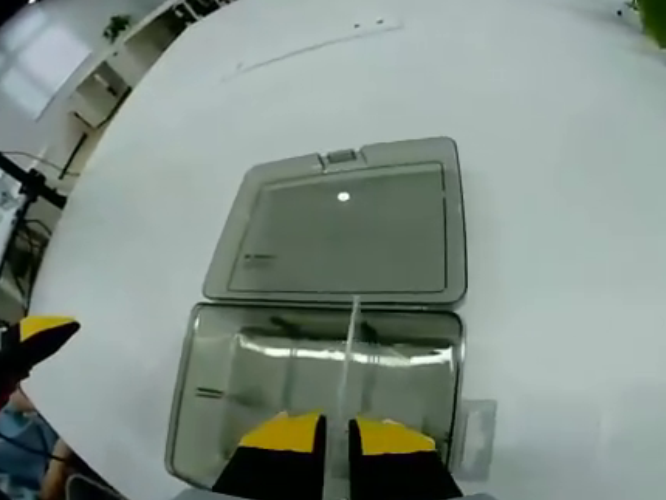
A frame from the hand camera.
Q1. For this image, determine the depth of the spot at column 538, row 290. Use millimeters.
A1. It's roughly 165 millimeters from the lens.

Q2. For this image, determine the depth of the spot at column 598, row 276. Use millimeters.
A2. It's roughly 151 millimeters from the lens.

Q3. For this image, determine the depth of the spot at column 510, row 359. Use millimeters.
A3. It's roughly 155 millimeters from the lens.

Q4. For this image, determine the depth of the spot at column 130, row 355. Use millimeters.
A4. It's roughly 268 millimeters from the lens.

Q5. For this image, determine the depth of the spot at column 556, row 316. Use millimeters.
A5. It's roughly 153 millimeters from the lens.

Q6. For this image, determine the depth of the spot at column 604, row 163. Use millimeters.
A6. It's roughly 176 millimeters from the lens.

